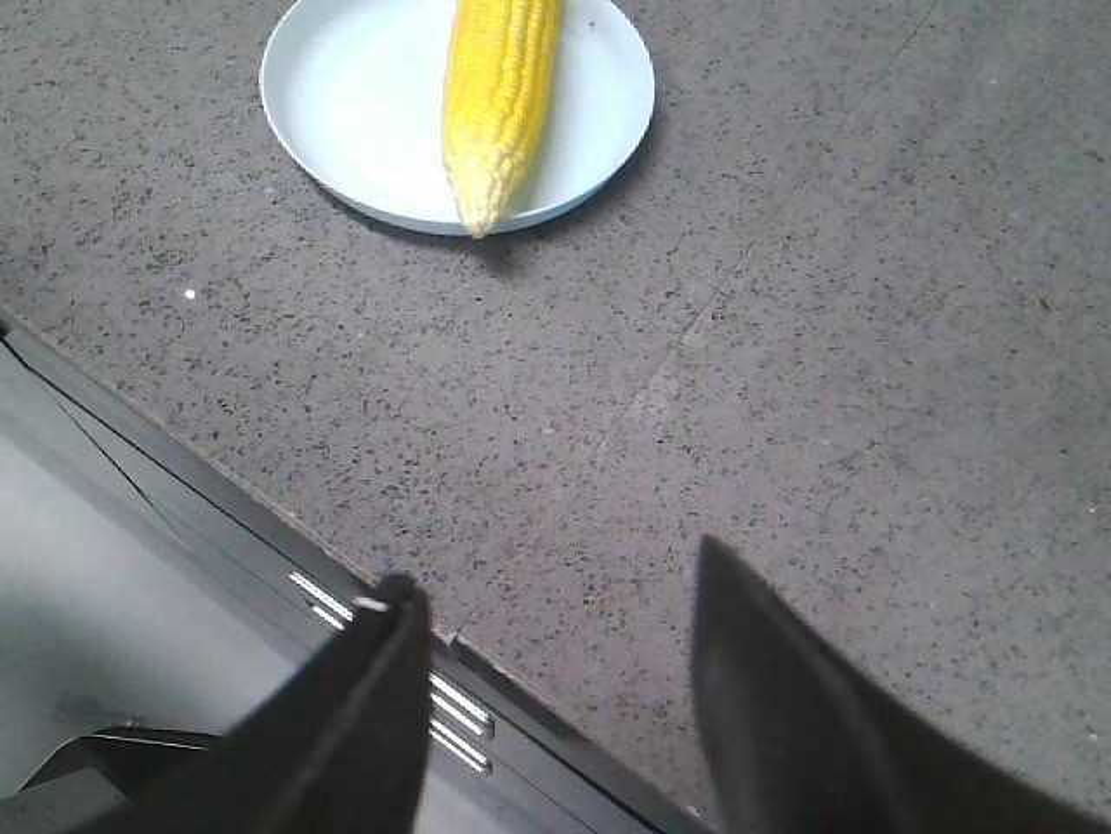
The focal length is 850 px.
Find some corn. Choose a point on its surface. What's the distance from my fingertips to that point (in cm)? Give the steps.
Where the fingertips would meet: at (571, 631), depth ≈ 11.7 cm
Corn: at (504, 39), depth ≈ 37.1 cm
Ahead = object depth − fingertip depth = 37.1 − 11.7 = 25.4 cm
Right of the fingertips ≈ -2.3 cm
Down from the fingertips ≈ -18.6 cm
Distance = √(ahead² + right² + down²) = √(25.4² + (-2.3)² + (-18.6)²) = 31.6 cm
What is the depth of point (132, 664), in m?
1.107
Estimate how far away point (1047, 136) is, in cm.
44.3
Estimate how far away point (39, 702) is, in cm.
107.9
